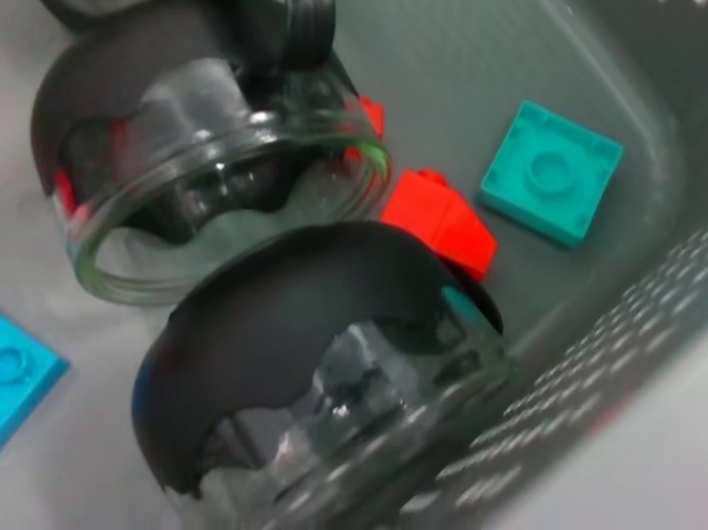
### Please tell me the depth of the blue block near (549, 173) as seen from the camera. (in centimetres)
22.1

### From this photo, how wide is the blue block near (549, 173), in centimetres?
3.2

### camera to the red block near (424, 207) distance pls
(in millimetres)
205

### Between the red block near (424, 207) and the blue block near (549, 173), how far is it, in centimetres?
4.1

